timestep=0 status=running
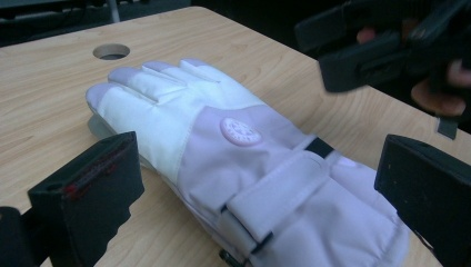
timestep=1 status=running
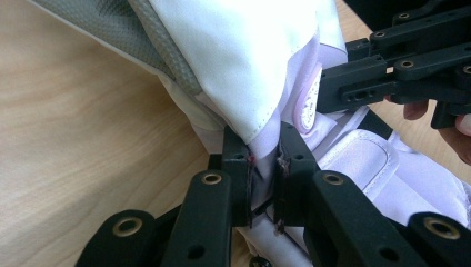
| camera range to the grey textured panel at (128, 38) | 8 cm |
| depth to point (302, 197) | 8 cm |
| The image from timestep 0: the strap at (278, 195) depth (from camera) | 14 cm |
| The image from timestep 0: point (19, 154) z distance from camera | 21 cm |
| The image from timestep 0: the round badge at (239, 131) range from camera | 16 cm |
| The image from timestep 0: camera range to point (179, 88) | 18 cm |
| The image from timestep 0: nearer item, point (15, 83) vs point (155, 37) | point (15, 83) |
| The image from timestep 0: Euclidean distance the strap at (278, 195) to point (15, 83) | 32 cm |
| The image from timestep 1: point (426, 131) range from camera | 28 cm |
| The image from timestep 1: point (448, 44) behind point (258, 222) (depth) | 3 cm |
